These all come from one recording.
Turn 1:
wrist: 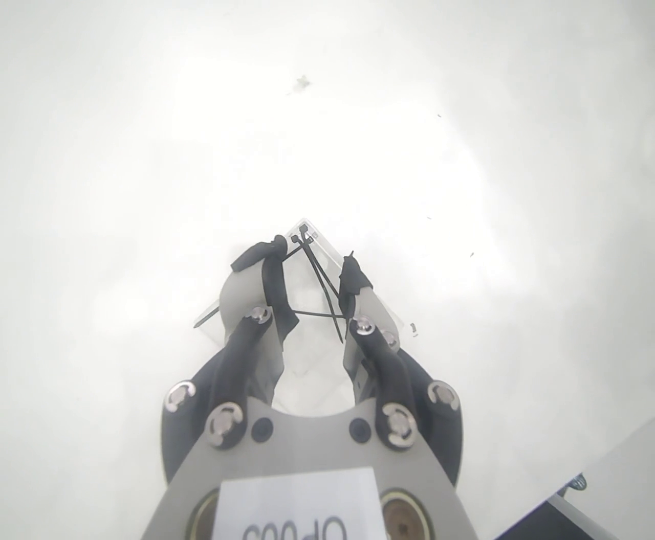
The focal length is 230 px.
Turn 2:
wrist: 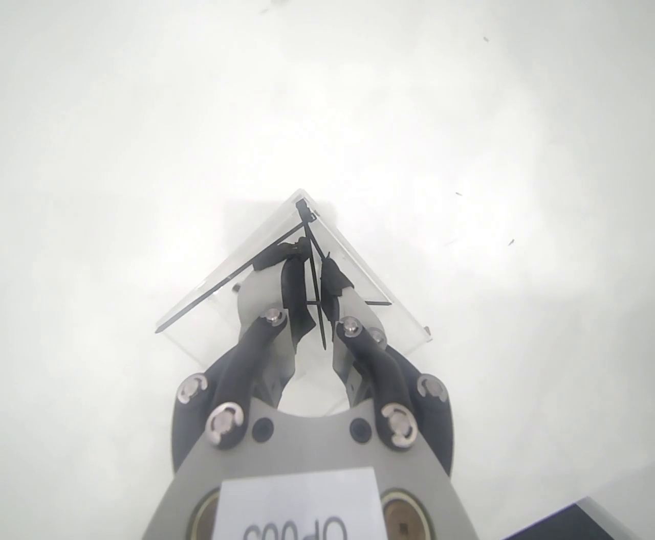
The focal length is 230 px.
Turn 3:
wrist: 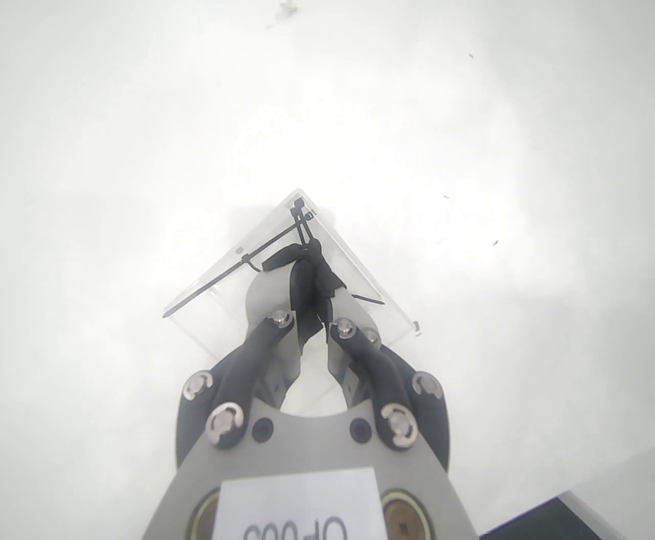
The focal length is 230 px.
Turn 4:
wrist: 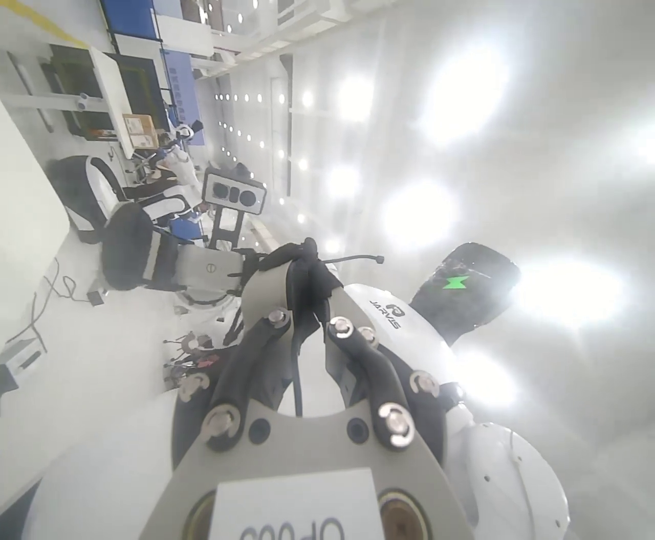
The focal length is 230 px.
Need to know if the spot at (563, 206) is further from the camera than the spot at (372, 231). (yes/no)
no
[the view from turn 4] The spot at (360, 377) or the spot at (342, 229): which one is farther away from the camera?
the spot at (342, 229)
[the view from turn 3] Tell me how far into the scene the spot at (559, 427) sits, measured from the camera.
18.3 centimetres
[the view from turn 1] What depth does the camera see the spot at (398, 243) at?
18.4 centimetres
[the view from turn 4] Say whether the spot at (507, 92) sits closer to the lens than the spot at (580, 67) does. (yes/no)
no
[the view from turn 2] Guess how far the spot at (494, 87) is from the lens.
12.7 centimetres
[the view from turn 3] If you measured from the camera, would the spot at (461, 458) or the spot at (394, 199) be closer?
the spot at (394, 199)
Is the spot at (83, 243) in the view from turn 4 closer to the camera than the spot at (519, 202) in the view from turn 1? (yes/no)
no
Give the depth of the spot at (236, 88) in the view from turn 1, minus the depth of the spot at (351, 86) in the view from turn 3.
3.4 centimetres
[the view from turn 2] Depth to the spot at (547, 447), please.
17.7 centimetres
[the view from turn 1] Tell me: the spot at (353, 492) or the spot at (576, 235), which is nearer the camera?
the spot at (353, 492)
